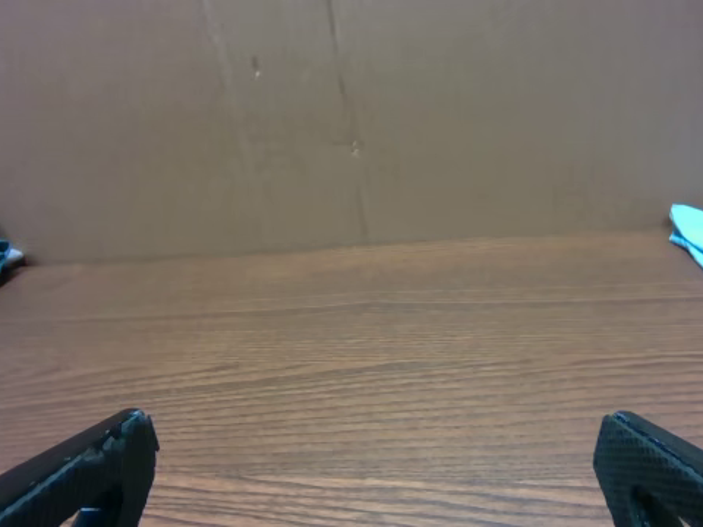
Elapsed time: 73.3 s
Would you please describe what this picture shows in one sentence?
A mostly empty brown wood-grain surface meets a plain brownish wall, with two dark gripper fingers in the lower corners and small bits of blue material at the left and right edges.
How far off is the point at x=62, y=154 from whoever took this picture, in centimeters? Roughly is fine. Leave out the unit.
67
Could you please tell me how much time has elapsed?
The elapsed time is 73.3 seconds.
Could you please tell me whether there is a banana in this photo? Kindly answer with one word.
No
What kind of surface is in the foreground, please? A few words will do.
A brown wood-grain surface
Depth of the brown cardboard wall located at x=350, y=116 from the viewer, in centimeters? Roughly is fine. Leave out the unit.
57
